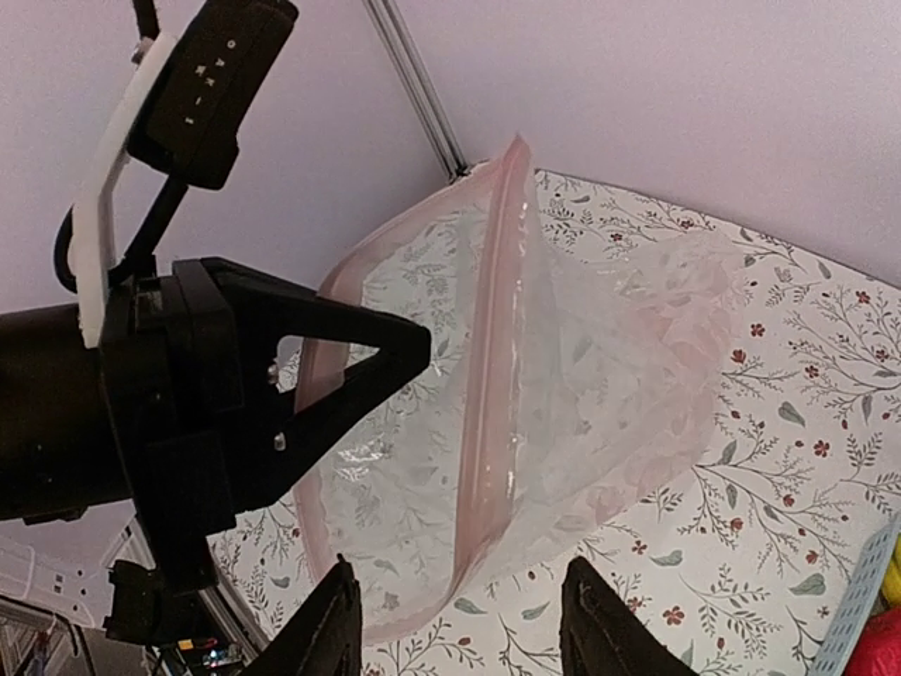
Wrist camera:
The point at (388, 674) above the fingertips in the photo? No.
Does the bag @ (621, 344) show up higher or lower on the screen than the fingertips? Higher.
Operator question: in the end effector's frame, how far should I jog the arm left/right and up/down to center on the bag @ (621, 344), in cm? 17.3 centimetres right and 12.2 centimetres down.
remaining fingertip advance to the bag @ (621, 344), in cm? 36.1 centimetres.
